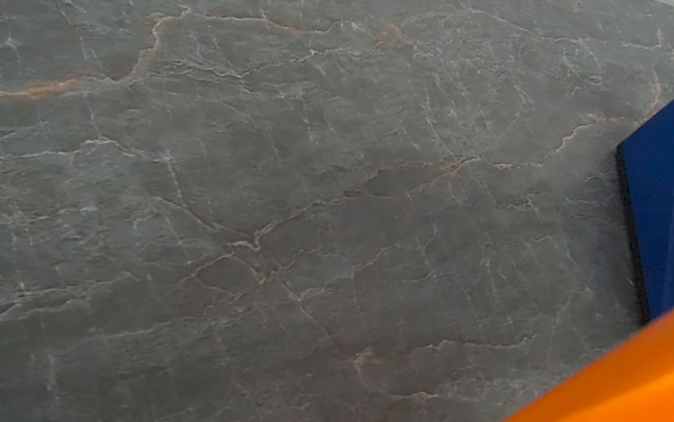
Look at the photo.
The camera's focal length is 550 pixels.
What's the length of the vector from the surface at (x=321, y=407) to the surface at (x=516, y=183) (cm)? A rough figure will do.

18

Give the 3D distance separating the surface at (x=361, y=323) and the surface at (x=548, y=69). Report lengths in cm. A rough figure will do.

25

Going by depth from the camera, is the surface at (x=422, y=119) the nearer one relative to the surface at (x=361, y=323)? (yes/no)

No

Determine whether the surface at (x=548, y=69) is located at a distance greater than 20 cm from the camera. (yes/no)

Yes

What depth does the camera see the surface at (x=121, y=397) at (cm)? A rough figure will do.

20

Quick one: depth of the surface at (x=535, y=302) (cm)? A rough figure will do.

29

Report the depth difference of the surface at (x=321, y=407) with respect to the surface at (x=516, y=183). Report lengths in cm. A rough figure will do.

-10

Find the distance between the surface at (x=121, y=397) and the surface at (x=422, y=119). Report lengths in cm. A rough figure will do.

21

